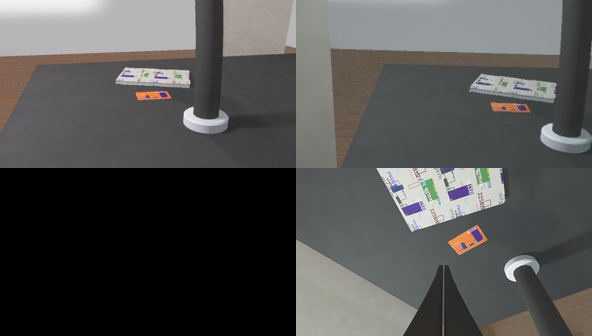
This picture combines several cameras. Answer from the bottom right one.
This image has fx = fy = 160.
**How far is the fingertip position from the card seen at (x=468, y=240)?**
The gap is 0.308 m.

